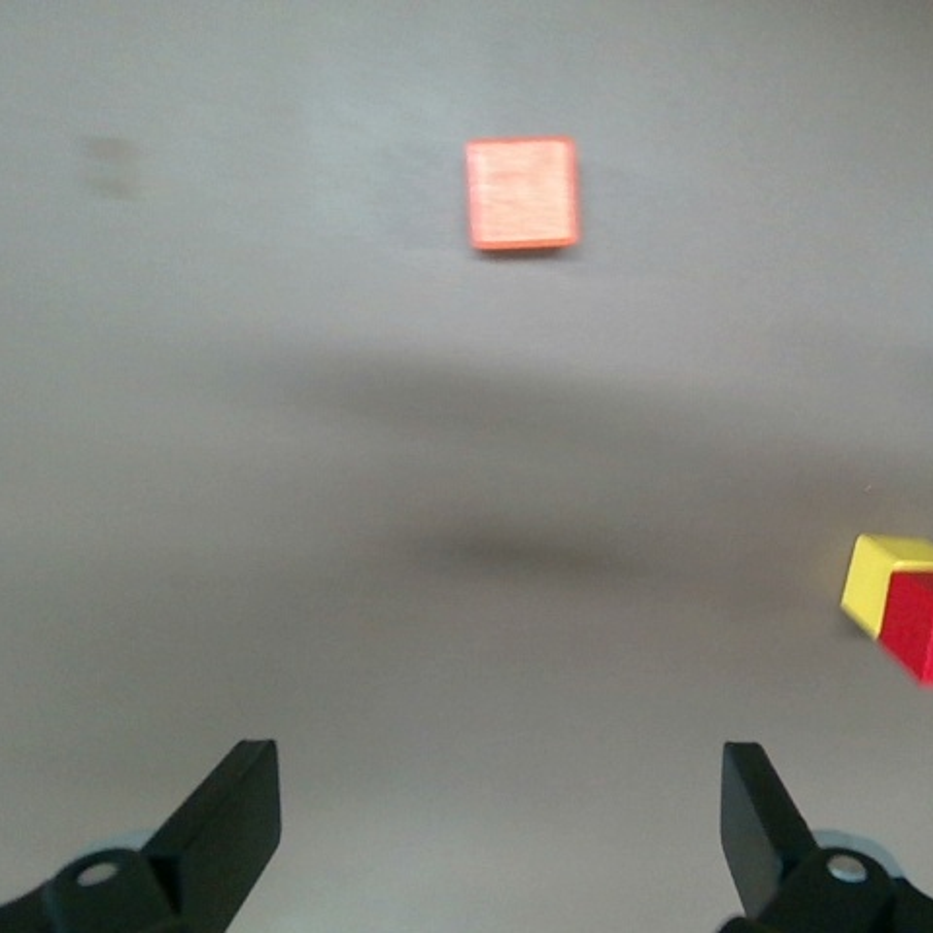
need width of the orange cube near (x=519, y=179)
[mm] 51 mm
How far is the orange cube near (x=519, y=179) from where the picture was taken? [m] 0.357 m
